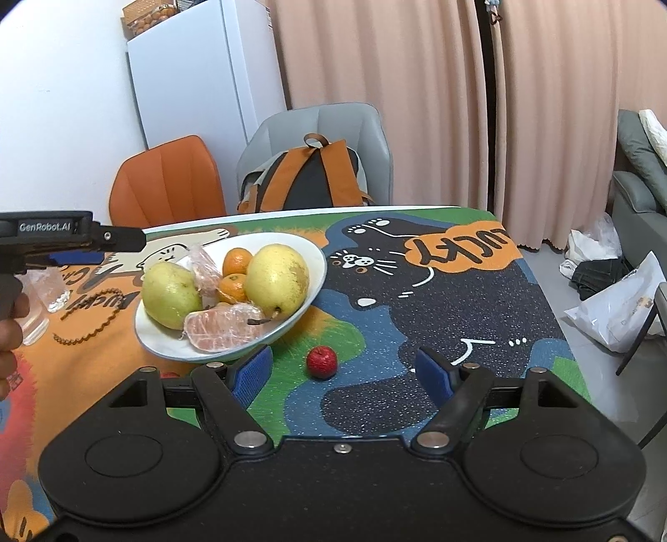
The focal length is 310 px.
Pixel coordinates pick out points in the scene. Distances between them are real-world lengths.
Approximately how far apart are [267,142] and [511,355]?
0.880 metres

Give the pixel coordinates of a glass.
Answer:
(54, 284)

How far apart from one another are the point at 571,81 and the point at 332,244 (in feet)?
5.339

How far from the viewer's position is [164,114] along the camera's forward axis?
99.6 cm

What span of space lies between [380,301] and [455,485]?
26.1 centimetres

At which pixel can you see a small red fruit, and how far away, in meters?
[322,362], 0.226 meters

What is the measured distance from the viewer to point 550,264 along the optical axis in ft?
4.908

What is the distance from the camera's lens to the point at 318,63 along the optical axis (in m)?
1.256

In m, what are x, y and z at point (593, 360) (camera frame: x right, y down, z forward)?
(1.044, 0.356, 0.937)

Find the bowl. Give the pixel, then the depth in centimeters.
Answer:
(318, 262), 30.1 centimeters

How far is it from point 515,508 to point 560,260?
6.392 ft

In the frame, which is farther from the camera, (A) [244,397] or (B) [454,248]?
(B) [454,248]

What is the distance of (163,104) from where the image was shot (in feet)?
3.188

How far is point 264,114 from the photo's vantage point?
1101 mm

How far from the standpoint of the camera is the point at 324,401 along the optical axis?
0.709 feet

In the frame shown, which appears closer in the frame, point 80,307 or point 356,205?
point 80,307

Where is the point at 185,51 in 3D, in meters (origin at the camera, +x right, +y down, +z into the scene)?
(-0.600, -0.855, 0.849)

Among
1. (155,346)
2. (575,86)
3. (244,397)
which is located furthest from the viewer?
(575,86)

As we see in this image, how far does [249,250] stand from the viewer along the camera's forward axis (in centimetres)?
36.7

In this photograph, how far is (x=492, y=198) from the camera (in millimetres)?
1499
